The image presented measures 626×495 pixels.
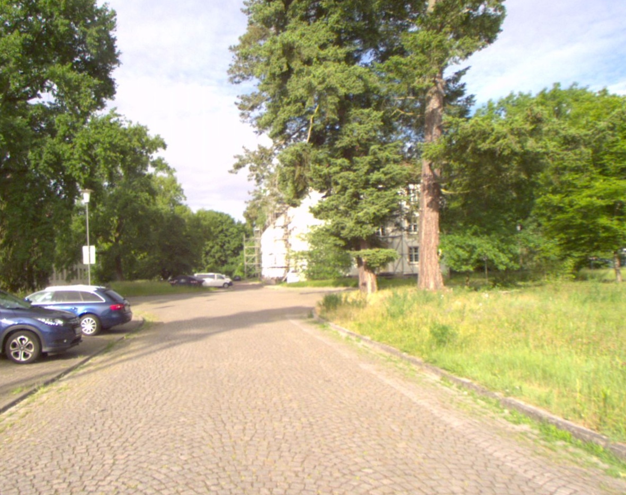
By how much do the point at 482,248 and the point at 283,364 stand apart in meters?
14.0

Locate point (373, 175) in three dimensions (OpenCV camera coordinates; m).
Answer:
(2.47, -3.21, 22.70)

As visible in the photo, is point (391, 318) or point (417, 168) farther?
point (417, 168)

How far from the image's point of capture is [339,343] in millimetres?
12129

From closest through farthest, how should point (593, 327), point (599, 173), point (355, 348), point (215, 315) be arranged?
point (593, 327), point (355, 348), point (215, 315), point (599, 173)

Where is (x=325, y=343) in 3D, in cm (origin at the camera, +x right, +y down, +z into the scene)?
(22, 236, 1194)

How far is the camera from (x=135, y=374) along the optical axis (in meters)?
8.10

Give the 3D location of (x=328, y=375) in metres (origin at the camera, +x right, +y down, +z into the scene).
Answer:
(0.19, 2.14, 8.08)

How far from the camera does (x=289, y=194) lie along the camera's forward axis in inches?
924

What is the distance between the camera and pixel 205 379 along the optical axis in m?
7.62

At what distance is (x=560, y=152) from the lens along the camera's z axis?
1921 centimetres

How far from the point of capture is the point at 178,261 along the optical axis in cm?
7478

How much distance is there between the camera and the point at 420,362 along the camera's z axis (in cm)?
859

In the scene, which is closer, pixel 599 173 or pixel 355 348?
pixel 355 348

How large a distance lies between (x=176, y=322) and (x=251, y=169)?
12437 mm

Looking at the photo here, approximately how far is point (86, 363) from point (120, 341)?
11.7 feet

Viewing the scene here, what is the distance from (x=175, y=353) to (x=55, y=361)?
2.44 meters

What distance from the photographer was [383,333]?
39.1 feet

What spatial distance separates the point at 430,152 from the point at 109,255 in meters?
56.2

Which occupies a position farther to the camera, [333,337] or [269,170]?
[269,170]

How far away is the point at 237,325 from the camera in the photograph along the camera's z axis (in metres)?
15.8

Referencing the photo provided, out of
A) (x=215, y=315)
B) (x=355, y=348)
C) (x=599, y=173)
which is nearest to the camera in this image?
(x=355, y=348)

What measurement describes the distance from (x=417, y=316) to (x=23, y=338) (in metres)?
9.44
